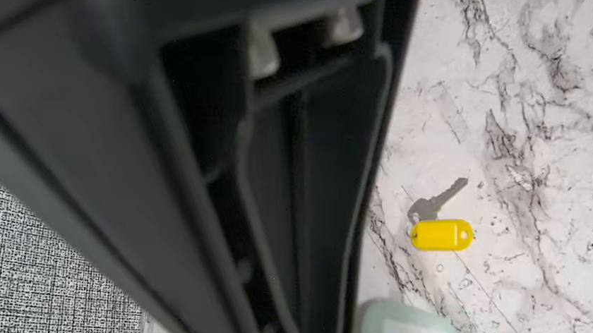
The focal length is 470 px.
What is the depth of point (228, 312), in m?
0.060
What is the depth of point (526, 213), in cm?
33.0
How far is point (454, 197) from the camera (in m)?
0.369
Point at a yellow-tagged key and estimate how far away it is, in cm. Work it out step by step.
Pixel: (432, 233)
Opposite edges: (411, 235), (474, 235)
Apparent span = 474 - 411 = 63 px
Real span ≈ 4.7 cm
Depth = focal length × real span / apparent span = 470 × 4.7 / 63 = 35.1 cm
